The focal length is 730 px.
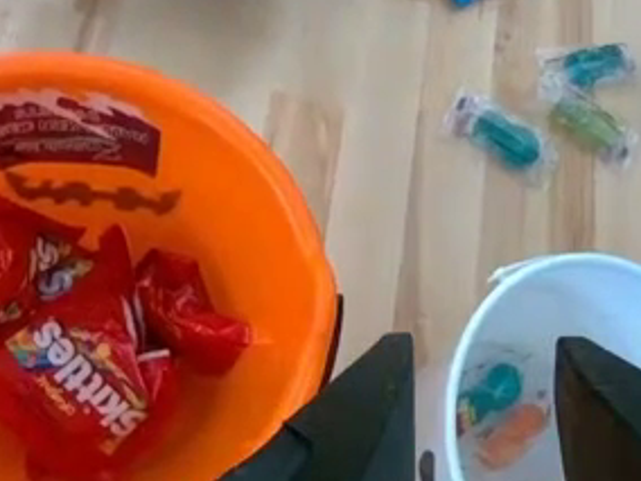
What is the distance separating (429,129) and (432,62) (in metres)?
0.046

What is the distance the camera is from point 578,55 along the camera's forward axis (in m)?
0.474

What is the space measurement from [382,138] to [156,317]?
0.572 ft

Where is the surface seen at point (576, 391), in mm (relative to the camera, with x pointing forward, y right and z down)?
(89, 32, 19)

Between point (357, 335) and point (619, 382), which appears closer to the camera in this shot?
point (619, 382)

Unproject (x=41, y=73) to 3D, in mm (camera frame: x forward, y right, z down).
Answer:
(254, -90, -55)

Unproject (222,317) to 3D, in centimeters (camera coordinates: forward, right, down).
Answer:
(31.9, -4.0, 3.3)

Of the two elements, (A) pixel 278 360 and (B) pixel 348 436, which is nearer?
(B) pixel 348 436

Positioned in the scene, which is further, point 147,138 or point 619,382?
point 147,138

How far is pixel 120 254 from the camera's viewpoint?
343 mm

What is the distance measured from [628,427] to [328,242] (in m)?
0.329

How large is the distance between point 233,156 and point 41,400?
4.90 inches

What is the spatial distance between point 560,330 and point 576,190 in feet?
0.386

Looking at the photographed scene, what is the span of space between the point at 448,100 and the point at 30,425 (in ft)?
0.935

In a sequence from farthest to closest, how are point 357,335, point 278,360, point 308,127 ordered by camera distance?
point 308,127
point 357,335
point 278,360

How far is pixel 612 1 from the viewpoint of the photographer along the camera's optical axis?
499 mm

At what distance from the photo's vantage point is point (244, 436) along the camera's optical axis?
0.251 metres

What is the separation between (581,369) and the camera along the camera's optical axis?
0.089 m

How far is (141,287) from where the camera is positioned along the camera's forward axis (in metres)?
0.332

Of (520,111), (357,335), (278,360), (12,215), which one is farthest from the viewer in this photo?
(520,111)

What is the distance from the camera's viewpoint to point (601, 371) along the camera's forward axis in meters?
0.088

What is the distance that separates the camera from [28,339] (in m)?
0.302

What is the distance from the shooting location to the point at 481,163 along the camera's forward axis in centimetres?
43.6
